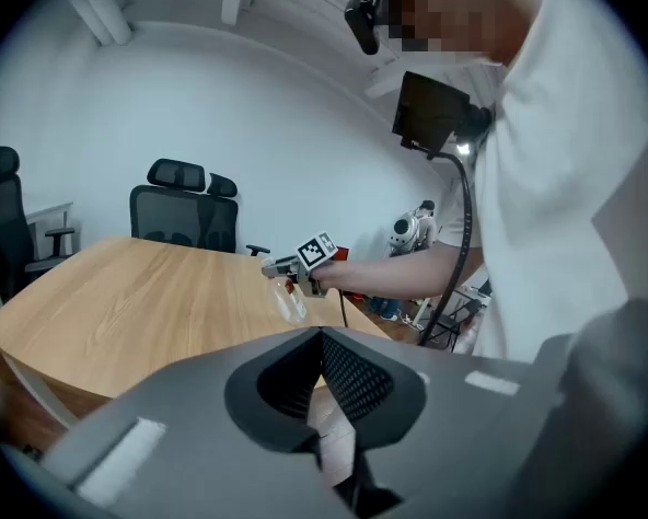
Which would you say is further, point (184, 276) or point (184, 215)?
point (184, 215)

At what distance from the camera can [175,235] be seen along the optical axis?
830mm

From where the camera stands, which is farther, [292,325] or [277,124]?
[277,124]

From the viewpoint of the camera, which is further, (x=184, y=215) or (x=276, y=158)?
(x=276, y=158)

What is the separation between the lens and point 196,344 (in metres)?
0.26

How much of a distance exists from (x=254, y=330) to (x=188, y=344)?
0.487 feet

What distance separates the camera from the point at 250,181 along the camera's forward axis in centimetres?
126.8

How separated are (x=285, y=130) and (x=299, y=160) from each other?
0.983ft

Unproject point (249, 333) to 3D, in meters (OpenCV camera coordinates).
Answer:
(-0.172, 0.171, 0.347)

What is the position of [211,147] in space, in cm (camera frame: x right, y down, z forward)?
(-89.0, -87.3, 99.6)

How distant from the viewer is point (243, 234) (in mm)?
1428

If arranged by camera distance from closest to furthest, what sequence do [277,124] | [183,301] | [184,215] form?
[183,301] < [184,215] < [277,124]

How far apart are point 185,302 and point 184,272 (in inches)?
7.08

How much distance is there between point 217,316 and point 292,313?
0.19 meters

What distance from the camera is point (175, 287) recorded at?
376 millimetres

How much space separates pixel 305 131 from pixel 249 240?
45.72 inches

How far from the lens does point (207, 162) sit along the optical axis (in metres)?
1.03

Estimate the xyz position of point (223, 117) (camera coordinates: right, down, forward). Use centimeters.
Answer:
(-79.8, -110.6, 92.9)

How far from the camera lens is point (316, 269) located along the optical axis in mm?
390

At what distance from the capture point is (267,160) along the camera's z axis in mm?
1261

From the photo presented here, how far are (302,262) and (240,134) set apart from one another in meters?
1.37

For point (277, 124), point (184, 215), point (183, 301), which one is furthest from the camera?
point (277, 124)

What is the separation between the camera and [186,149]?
0.91 m
